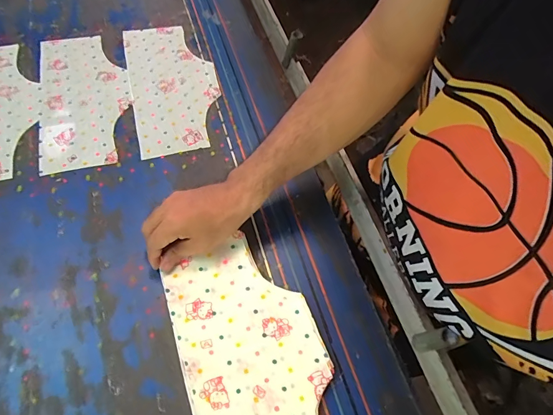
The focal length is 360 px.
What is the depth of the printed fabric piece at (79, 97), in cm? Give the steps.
Edge pixels: (85, 36), (85, 168)
Physical span ~ 22.3 cm
Apparent span = 168 - 36 = 132 px
Distance = focal length * physical span / apparent span = 360 * 22.3 / 132 = 60.8 cm
